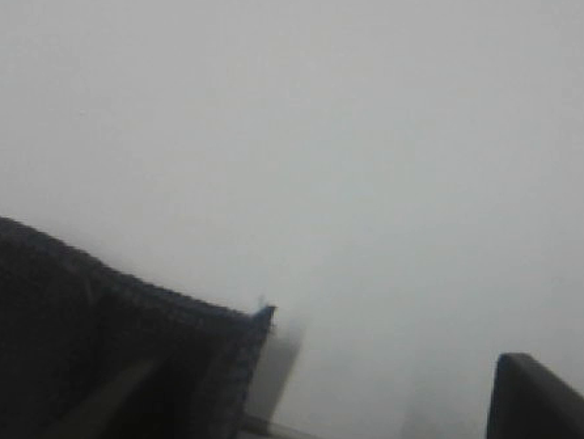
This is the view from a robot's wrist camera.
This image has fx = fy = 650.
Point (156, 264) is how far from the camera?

approx. 15.4 cm

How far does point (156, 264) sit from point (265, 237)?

approx. 2.6 cm

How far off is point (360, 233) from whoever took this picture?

approx. 16.4 cm

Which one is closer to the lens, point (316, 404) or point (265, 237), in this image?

point (316, 404)

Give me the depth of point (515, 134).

approx. 19.4 cm

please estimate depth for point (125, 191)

approx. 16.5 cm

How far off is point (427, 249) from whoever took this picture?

approx. 16.3 cm

